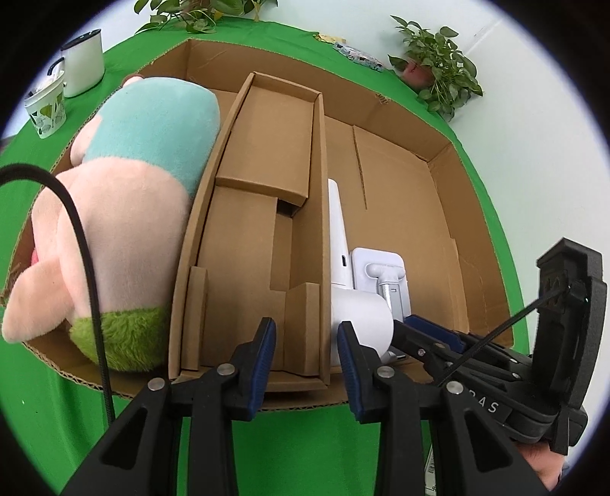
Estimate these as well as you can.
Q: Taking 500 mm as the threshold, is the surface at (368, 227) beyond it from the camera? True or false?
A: False
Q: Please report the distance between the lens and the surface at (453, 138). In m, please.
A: Approximately 0.626 m
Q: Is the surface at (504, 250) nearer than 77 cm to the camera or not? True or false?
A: True
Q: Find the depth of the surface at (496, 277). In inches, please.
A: Approximately 9.2 in
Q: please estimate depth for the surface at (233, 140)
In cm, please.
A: Approximately 15.7 cm
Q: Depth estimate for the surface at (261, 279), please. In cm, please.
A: Approximately 14.1 cm
